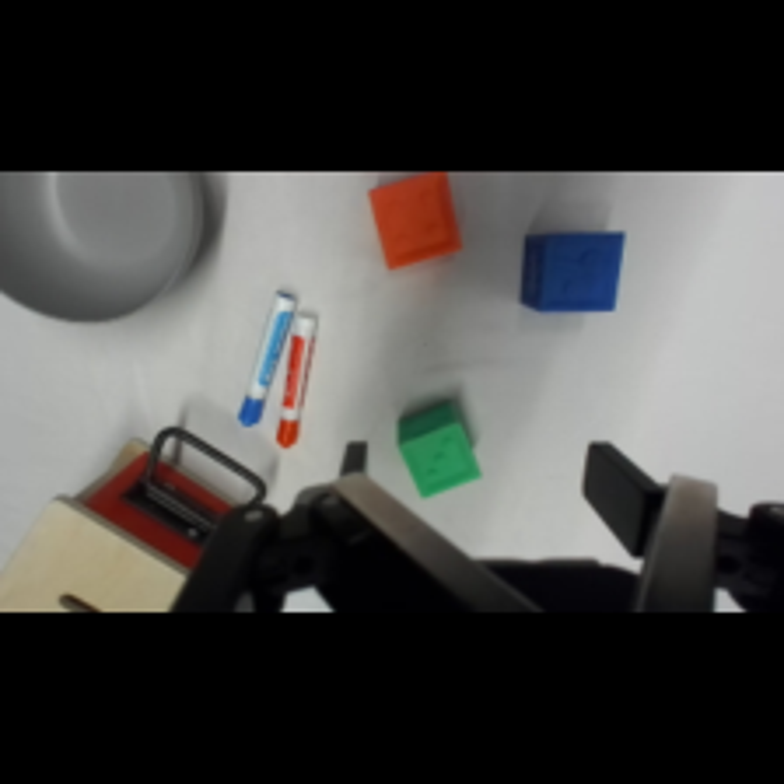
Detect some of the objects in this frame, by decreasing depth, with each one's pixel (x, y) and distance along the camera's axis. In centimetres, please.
red marker: [306, 330], 35.0 cm
blue marker: [285, 306], 34.3 cm
green cube: [435, 449], 34.2 cm
gray bowl: [75, 246], 34.0 cm
blue cube: [561, 271], 30.0 cm
orange cube: [414, 218], 29.4 cm

